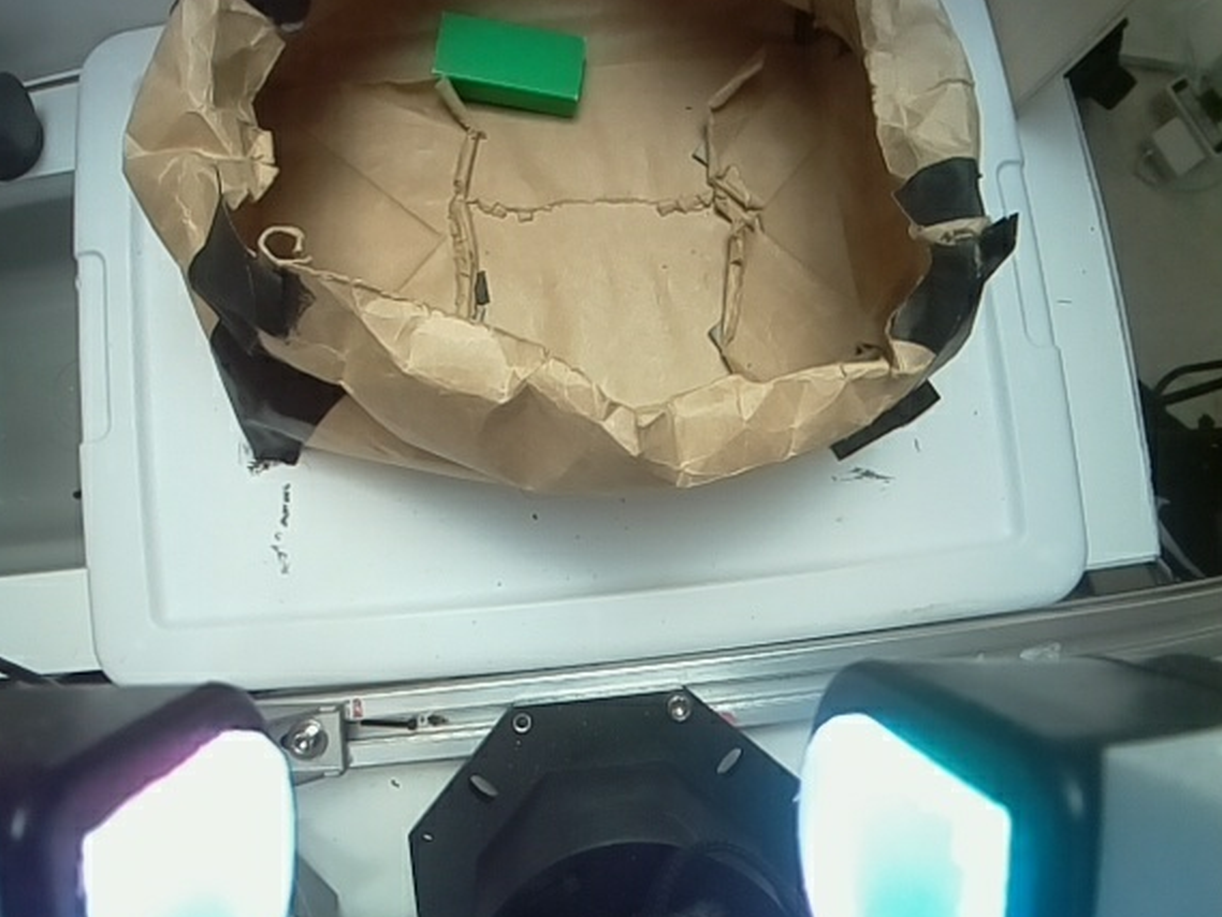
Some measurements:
For the block, is its width over 5 cm? -> no
Okay, and how long is the block, in cm? A rough figure will do. Leave out the unit. -> 6
